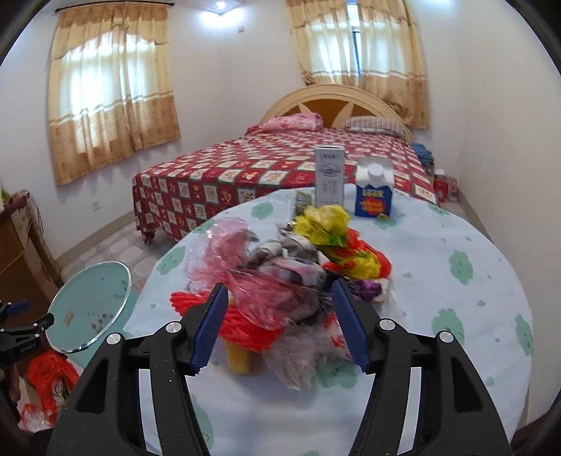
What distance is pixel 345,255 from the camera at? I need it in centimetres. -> 20.9 cm
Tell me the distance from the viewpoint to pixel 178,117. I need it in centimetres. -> 219.1 cm
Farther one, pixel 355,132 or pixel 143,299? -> Pixel 355,132
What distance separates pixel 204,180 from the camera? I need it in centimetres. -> 84.7 cm
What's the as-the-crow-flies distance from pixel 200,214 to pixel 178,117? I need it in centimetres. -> 197.1 cm
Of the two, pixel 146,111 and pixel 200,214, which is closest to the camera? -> Pixel 200,214
